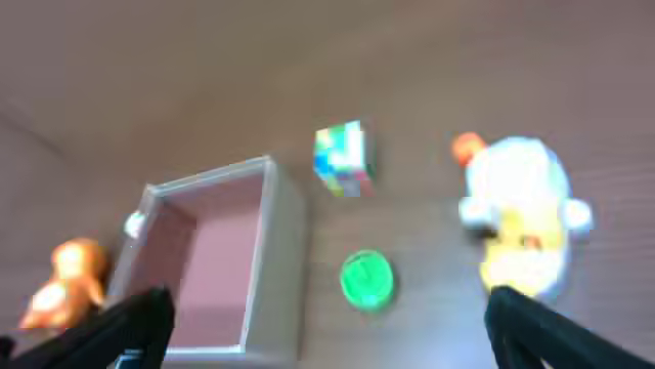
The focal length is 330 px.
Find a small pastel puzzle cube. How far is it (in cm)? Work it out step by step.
Pixel: (342, 149)
Opposite edges: (343, 124), (343, 196)
Span in pixels = 196 - 124 = 72 px
True span ≈ 9.0 cm
Depth = focal length · true span / span in pixels = 330 · 9.0 / 72 = 41.2 cm
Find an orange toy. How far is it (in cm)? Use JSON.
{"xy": [62, 302], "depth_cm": 45.1}
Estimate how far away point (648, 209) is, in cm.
27.7
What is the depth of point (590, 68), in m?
0.373
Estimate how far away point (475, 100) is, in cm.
41.6
